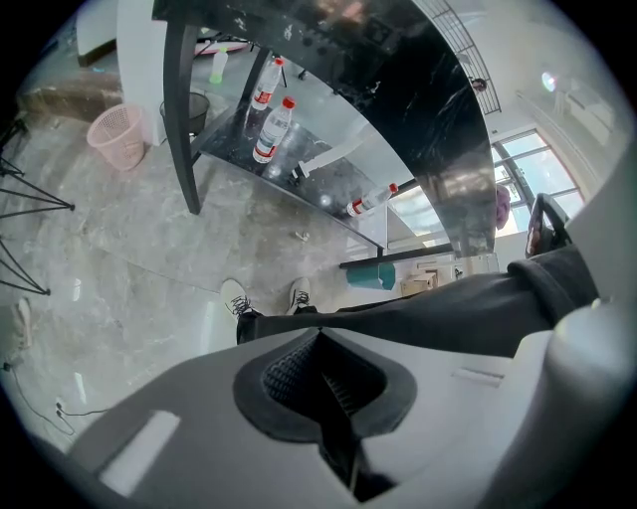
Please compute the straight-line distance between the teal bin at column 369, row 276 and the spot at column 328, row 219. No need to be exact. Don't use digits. forty-eight centimetres
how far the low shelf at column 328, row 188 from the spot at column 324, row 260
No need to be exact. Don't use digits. forty-nine centimetres
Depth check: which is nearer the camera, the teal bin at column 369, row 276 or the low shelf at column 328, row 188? the low shelf
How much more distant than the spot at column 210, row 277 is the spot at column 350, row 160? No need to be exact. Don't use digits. thirteen centimetres
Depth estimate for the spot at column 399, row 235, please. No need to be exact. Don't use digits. one hundred thirty-seven centimetres
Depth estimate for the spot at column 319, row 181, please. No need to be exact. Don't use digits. fifty-seven centimetres
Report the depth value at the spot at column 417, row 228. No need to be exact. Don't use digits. one hundred twenty-five centimetres
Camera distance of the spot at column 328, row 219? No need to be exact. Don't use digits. one hundred three centimetres
